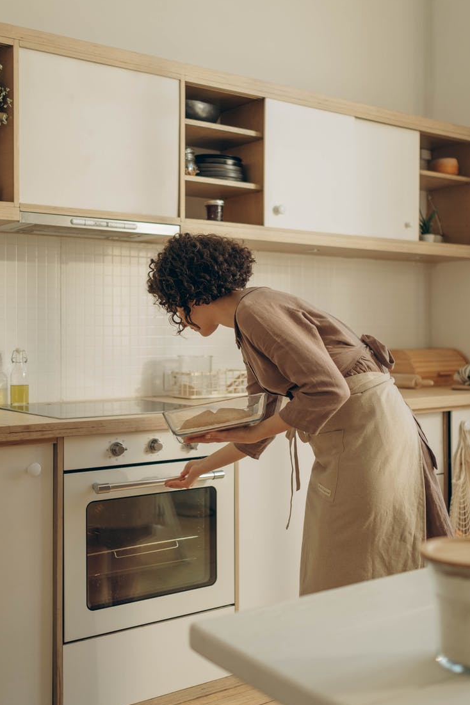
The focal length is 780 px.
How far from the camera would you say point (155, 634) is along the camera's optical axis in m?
2.41

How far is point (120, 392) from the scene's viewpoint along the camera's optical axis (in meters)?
3.06

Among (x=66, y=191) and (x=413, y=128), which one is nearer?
(x=66, y=191)

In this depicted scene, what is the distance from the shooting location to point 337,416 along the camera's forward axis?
1.88 meters

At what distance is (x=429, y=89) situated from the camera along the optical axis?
406 centimetres

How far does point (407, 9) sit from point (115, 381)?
2.47 meters

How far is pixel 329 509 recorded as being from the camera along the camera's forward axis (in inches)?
74.8

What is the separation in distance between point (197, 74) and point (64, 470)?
1.50 m

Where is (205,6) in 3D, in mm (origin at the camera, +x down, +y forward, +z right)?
(-1445, 3278, -122)

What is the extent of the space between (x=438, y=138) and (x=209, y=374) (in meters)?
1.72

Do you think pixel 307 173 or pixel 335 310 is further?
pixel 335 310

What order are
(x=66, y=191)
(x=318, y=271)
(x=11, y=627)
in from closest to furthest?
(x=11, y=627) → (x=66, y=191) → (x=318, y=271)

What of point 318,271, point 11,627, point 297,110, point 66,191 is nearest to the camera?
point 11,627

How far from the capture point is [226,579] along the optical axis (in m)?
2.57

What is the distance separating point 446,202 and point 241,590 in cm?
232

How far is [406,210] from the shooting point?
3.51 metres

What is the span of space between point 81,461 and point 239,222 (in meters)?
1.30

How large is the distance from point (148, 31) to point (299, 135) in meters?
0.73

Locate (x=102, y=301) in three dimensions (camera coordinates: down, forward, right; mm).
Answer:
(-196, 3012, -506)

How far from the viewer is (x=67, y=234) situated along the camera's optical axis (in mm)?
2745

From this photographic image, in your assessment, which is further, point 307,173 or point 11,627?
point 307,173

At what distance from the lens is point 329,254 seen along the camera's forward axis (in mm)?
3609

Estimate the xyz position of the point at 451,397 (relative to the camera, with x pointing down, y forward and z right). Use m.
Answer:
(0.18, 3.13, 0.87)
